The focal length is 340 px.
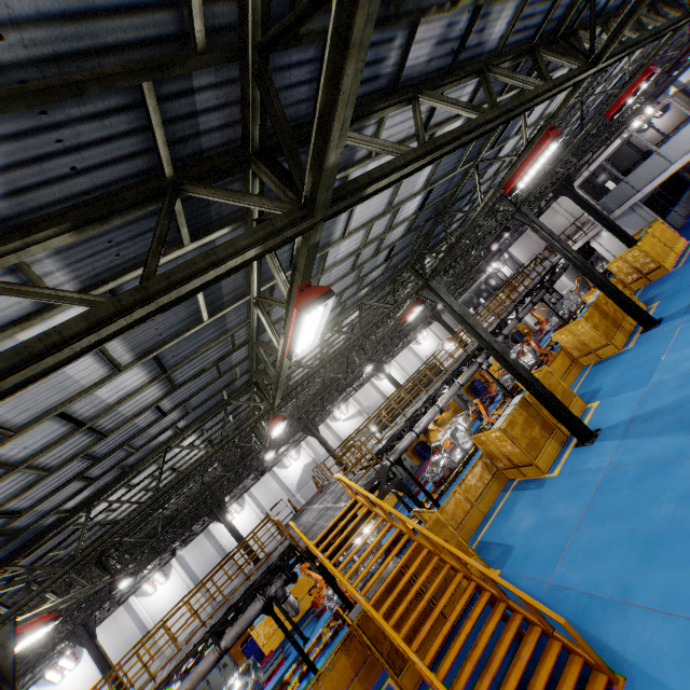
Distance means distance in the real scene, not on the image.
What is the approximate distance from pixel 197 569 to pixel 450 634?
31.2m

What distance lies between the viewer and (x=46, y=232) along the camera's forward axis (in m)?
2.74

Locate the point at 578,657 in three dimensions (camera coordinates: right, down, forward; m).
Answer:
(4.23, 5.65, 6.25)

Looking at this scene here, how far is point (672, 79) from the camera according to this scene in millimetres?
26031

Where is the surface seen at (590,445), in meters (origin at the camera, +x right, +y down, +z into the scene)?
(8.46, 3.48, 11.91)

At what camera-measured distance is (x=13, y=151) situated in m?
2.36

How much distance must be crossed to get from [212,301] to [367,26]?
4334 millimetres

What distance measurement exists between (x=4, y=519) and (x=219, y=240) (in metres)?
6.49

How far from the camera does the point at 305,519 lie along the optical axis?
16844mm

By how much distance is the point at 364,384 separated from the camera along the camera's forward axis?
44.4 m

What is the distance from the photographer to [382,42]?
3986 mm

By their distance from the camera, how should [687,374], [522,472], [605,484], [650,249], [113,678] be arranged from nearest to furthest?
[605,484] → [687,374] → [522,472] → [113,678] → [650,249]

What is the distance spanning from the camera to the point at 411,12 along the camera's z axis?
3.85 meters

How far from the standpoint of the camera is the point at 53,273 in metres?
3.25

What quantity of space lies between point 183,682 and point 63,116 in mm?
16394

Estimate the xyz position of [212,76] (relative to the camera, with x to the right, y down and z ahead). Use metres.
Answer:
(-1.12, -2.28, 2.92)

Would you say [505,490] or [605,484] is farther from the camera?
[505,490]

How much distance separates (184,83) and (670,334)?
18213mm

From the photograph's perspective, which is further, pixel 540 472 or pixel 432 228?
pixel 540 472

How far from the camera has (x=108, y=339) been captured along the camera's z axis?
8.69 feet

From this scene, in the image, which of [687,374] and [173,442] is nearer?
[173,442]

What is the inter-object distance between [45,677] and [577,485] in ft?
133

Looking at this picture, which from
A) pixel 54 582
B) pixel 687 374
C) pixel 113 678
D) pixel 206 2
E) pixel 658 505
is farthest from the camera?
pixel 113 678
